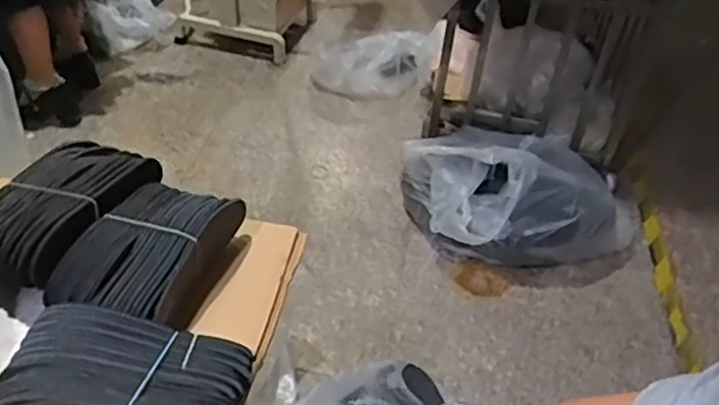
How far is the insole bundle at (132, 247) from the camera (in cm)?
68.9
